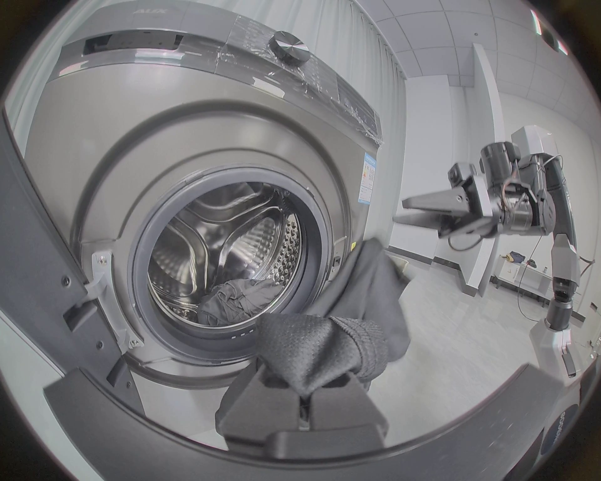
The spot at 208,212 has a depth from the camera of 405 mm.
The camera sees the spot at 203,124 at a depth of 133 mm.
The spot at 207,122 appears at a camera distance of 135 mm.
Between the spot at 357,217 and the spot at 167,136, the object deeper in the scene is the spot at 357,217.
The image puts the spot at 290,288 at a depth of 376 mm.
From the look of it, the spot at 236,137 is 162 mm from the camera.
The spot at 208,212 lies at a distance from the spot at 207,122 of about 314 mm.
